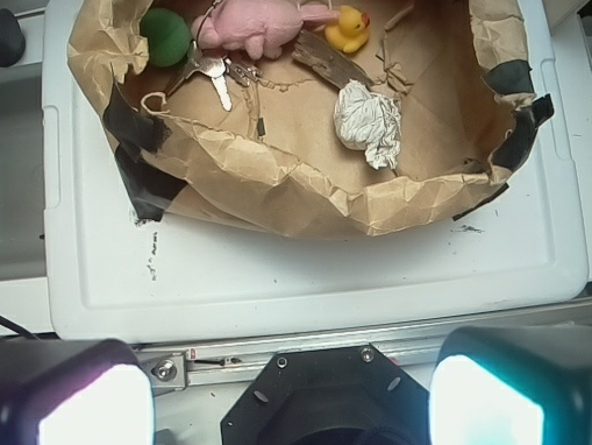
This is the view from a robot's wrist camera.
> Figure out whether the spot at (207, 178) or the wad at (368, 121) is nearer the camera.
spot at (207, 178)
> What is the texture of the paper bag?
The paper bag is crinkled and creased.
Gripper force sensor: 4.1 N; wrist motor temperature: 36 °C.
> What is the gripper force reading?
4.1 N.
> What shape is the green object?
The green object is round, like a ball.
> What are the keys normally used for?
Opening locks.
